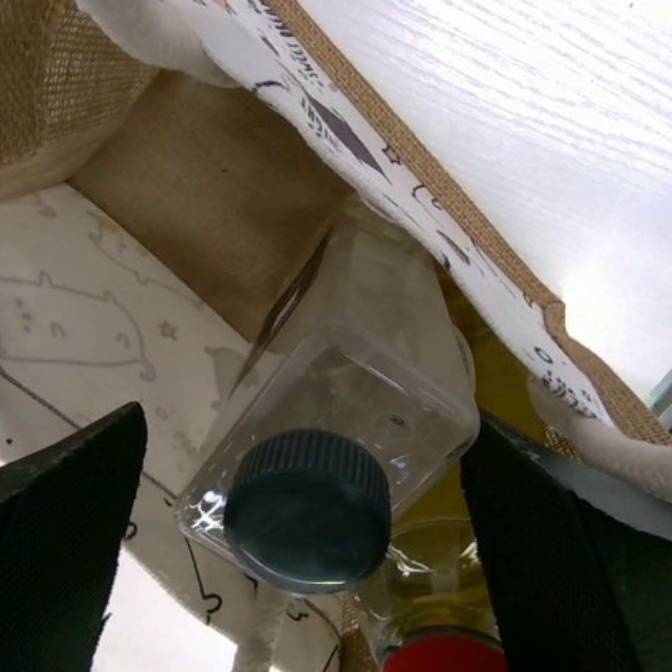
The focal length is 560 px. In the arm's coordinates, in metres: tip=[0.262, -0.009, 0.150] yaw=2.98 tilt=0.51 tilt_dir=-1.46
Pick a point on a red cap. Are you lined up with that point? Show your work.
Red cap: pixel (442, 651)
Spot straight below the gripper: (299, 410)
Gap right in the image ≈ 0.038 m
Gap up in the image ≈ -0.029 m
Image right, in the arm's axes = (cos(yaw), sin(yaw)) = (cos(2.98), sin(2.98)) = (-0.987, 0.161)
Image up, in the arm's axes = (-sin(yaw), cos(yaw)) = (-0.161, -0.987)
Move = gap right × image right + gap up × image up = 0.038 × (-0.987, 0.161) + (-0.029) × (-0.161, -0.987) = (-0.033, 0.035) m
Goal = tip + move = (0.262, -0.009) + (-0.033, 0.035) = (0.229, 0.026) m
Length of the move = √((-0.033)² + 0.035²) = 0.048 m
Lined up (within 0.02 m)? 0.048 ≥ 0.02, so no
